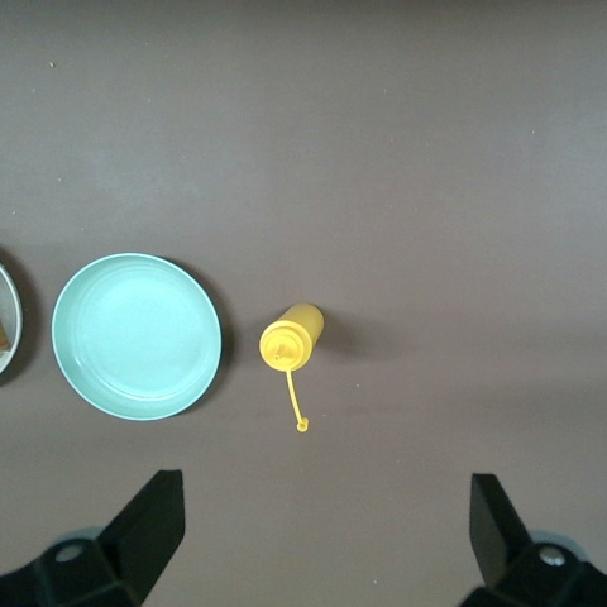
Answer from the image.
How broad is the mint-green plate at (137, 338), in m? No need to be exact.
0.20 metres
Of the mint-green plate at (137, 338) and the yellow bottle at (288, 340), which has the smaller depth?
The yellow bottle
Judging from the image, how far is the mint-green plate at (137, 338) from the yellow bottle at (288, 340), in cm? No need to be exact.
26 centimetres
